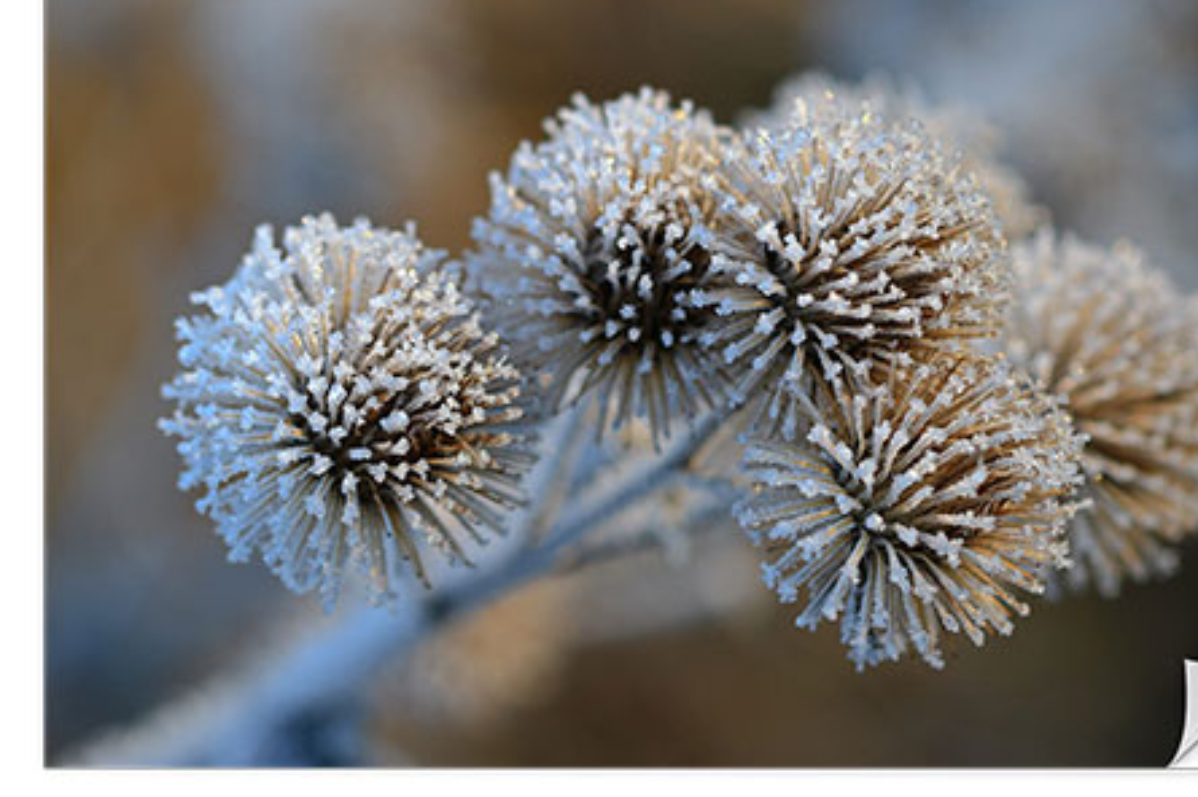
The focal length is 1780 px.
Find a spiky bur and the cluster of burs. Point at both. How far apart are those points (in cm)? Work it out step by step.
Spiky bur: pixel (345, 407), depth ≈ 12.7 cm
Cluster of burs: pixel (752, 327), depth ≈ 13.1 cm
Gap across the image ≈ 3.0 cm
Depth gap = 13.1 − 12.7 = 0.4 cm
Straight-line distance = √(gap across the image² + depth gap²) = √(3.0² + 0.4²) = 3.0 cm
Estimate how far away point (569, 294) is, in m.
0.14
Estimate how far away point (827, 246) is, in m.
0.13
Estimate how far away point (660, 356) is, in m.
0.14
